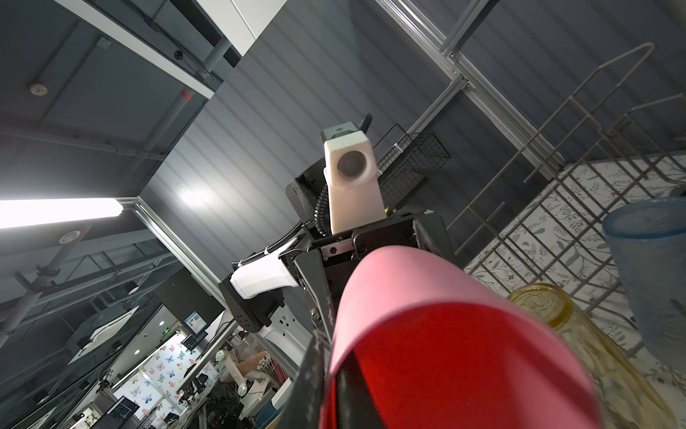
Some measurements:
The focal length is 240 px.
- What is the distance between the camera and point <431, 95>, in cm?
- approximately 75.3 cm
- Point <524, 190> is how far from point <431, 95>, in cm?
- approximately 40.8 cm
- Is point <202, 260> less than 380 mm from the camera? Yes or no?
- no
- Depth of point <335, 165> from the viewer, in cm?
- approximately 17.5 cm
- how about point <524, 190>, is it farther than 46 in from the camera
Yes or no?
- no
